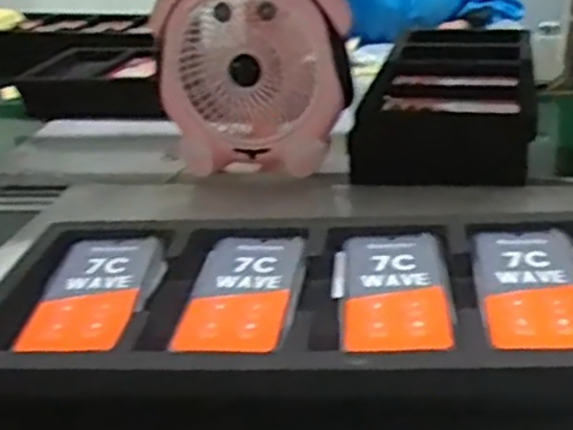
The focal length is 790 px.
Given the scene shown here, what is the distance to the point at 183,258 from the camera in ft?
2.153

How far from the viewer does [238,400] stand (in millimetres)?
512

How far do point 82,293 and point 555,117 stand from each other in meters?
1.015

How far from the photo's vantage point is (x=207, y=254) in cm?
66.0

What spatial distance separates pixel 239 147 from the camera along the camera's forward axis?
1.027 metres

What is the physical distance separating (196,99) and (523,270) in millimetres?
563

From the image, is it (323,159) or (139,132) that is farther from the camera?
(139,132)

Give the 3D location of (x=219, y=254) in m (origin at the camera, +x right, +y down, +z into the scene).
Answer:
(-0.056, 0.033, 0.660)

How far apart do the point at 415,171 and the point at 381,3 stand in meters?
0.879

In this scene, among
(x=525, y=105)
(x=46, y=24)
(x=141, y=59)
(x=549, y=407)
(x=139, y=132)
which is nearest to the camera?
(x=549, y=407)

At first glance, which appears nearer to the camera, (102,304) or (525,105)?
(102,304)

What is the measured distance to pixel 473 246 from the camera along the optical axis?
2.061 ft

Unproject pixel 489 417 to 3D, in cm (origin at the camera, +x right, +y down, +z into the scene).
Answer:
(13.1, 13.1, 50.0)

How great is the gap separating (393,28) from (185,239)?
1.229 metres

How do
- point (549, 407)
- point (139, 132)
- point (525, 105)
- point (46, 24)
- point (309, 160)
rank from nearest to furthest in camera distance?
point (549, 407) < point (525, 105) < point (309, 160) < point (139, 132) < point (46, 24)

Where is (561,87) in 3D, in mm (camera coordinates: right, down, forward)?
(480, -224, 1366)

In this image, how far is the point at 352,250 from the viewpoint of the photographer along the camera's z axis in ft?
2.137

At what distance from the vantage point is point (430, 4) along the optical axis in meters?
1.736

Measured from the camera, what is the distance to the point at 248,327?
21.67 inches

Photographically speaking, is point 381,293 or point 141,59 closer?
point 381,293

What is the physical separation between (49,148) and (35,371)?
2.644 ft

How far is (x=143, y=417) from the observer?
52.9 cm

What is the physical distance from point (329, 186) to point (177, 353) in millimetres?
504
